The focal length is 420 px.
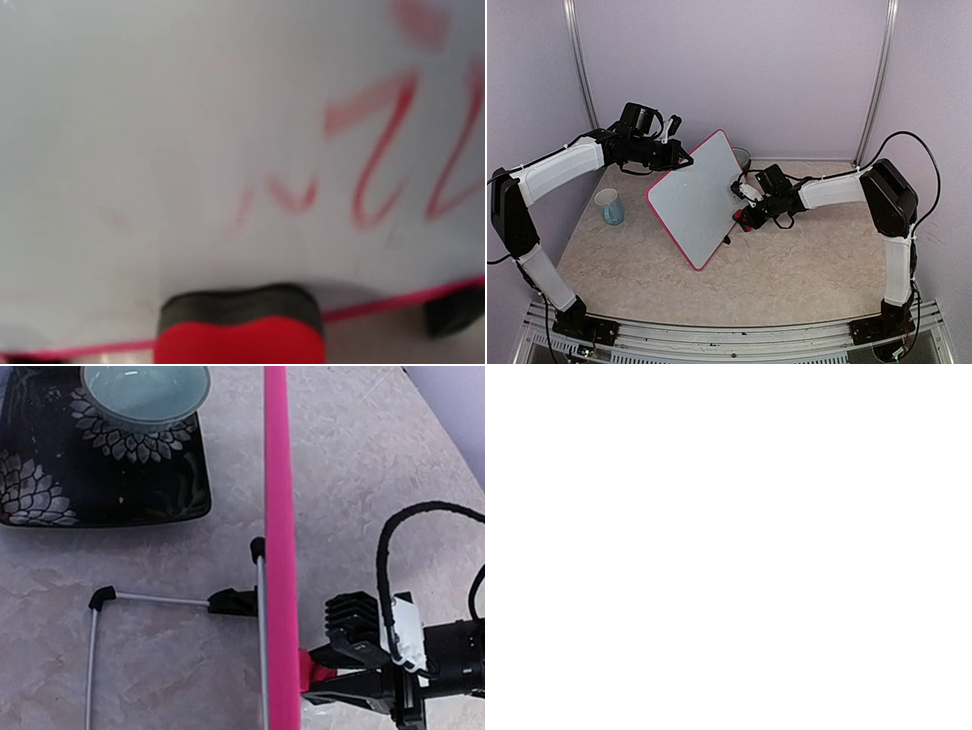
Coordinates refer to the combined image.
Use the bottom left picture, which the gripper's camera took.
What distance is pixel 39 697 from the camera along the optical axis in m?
0.280

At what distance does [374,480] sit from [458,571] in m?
0.172

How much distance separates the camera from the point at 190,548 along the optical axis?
381 millimetres

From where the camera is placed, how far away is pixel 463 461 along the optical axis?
2.104ft

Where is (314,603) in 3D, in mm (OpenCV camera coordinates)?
(71, 55, 408)

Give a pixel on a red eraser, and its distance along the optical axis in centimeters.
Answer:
(317,668), 31.4 centimeters

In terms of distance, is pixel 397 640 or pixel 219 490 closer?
pixel 397 640

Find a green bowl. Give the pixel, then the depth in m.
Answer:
(144, 376), 0.386 m

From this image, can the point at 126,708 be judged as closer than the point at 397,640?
No

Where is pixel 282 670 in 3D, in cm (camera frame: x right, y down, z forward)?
(0.8, 2.4, 7.9)

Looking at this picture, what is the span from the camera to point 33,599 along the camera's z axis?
1.012ft

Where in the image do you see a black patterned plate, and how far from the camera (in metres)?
(41, 478), 0.340 metres

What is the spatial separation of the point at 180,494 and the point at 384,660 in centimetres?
23.3

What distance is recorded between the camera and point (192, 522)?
1.287 feet

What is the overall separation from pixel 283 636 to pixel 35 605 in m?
0.287

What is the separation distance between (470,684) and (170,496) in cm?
29.5

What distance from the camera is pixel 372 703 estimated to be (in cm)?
28.4

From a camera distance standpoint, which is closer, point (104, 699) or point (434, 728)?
point (104, 699)

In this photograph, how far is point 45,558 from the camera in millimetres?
325

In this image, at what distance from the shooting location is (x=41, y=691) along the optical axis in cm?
28.3

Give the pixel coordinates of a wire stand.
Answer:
(90, 685)
